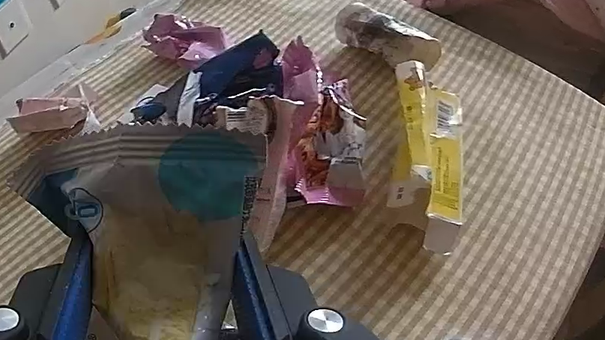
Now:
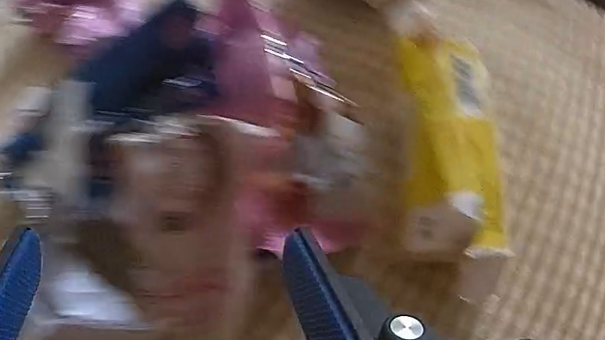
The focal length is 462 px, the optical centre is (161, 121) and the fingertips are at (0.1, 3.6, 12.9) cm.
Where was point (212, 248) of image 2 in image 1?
[265, 175]
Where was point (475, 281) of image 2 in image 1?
[434, 239]
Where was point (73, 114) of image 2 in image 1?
[190, 91]
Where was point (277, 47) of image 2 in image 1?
[324, 81]
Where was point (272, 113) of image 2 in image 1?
[314, 112]
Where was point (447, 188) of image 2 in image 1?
[413, 162]
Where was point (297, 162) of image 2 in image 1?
[323, 149]
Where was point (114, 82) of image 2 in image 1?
[219, 77]
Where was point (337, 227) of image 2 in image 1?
[342, 191]
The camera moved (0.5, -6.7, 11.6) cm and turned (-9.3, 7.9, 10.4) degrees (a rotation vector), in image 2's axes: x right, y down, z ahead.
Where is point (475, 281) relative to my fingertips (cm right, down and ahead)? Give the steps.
Same point in image 1: (434, 239)
Lens distortion: too large to triangulate
Estimated depth ≈ 15.6 cm
Right of the camera ≈ 13.6 cm
Down from the camera ≈ 6.9 cm
Offset = (right, down, depth) − fingertips = (13.6, 6.9, 15.6) − (0.1, 3.6, 12.9) = (13.5, 3.3, 2.7) cm
Between the fingers? no
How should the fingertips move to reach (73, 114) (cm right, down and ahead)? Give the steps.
Same point in image 1: (190, 91)
Lens distortion: small
Without the rotation = (190, 91) rotated by (9.3, -7.9, -10.4) degrees = (113, 15)
Disparity in y = 15 − 114 = -99 px
Pixels from centre = 15 − 121 = -106 px
Depth = (focal length × move down − pixels from centre × move ahead) ÷ disparity = (462 × (-6.7) − (-106) × 11.6) ÷ (-99) = (-3095.4 − (-1229.6)) ÷ (-99) = -1865.8 ÷ (-99) = 18.8 cm
Right of the camera = (x − centre x) × depth ÷ focal length = (73 − 161) × 18.8 ÷ 462 = -3.6 cm
Down from the camera = (y − centre y) × depth ÷ focal length = (114 − 121) × 18.8 ÷ 462 = -0.3 cm
Offset = (right, down, depth) − fingertips = (-3.6, -0.3, 18.8) − (0.1, 3.6, 12.9) = (-3.7, -3.9, 5.9) cm
Between the fingers? no
